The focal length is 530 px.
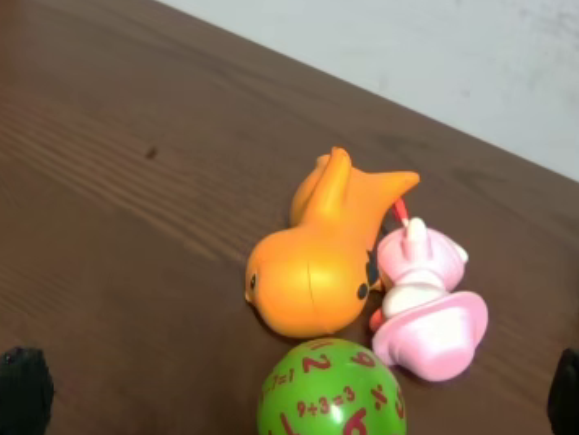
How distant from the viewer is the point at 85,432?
0.791 feet

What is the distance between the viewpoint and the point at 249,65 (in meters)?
0.574

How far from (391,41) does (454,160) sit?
0.150 metres

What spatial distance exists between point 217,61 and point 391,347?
1.245 feet

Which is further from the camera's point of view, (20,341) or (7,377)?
(20,341)

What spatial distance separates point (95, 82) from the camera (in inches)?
18.03

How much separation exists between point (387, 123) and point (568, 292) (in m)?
0.243

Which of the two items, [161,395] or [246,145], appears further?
[246,145]

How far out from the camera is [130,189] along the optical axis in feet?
1.207

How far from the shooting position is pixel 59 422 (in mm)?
241

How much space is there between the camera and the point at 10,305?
0.905 feet

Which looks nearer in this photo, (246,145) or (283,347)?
(283,347)

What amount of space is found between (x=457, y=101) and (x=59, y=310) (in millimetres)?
470

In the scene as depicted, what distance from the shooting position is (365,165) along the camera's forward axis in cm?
48.4

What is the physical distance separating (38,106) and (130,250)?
16.6cm

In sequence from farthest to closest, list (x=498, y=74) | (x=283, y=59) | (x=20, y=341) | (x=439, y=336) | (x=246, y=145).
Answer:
(x=283, y=59)
(x=498, y=74)
(x=246, y=145)
(x=439, y=336)
(x=20, y=341)

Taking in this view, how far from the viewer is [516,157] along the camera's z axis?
59.1cm

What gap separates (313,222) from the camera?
0.303 meters

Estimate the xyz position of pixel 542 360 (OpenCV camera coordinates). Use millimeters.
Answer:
(171, 96, 360)

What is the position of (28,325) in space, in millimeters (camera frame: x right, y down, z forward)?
(-133, 54, 271)

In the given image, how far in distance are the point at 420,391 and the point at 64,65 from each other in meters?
0.395

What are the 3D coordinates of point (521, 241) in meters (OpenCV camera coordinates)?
(0.203, 0.021, 0.462)

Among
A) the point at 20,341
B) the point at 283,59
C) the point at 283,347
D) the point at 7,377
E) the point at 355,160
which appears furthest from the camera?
the point at 283,59
